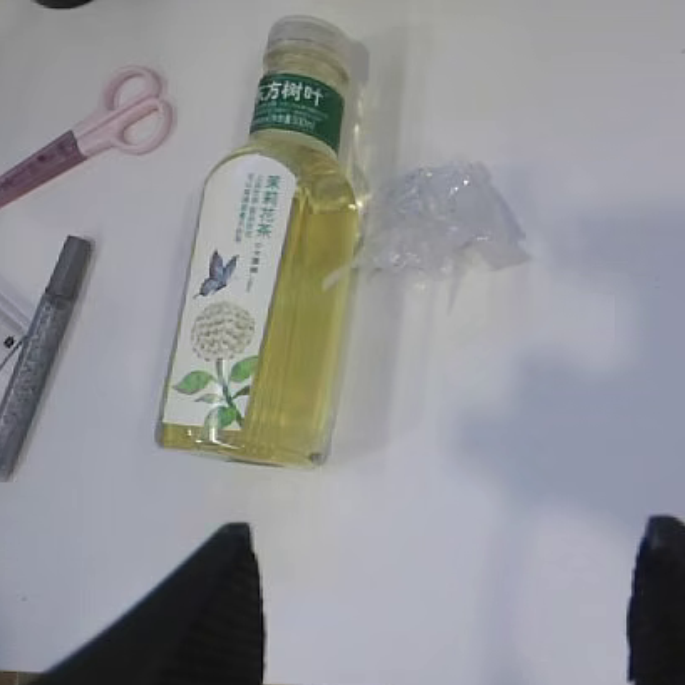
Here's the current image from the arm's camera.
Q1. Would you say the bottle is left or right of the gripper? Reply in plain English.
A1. Left, judging by the image.

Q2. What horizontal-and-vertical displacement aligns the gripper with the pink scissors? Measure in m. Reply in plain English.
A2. Move 0.191 m to the left and 0.003 m up.

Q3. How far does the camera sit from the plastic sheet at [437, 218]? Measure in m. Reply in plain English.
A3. Close to 0.345 m.

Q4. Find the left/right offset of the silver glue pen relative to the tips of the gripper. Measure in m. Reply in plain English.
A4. 0.201 m to the left, roughly.

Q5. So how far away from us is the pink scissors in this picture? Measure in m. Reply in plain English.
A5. I'd estimate 0.452 m.

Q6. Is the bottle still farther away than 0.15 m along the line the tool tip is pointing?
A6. yep

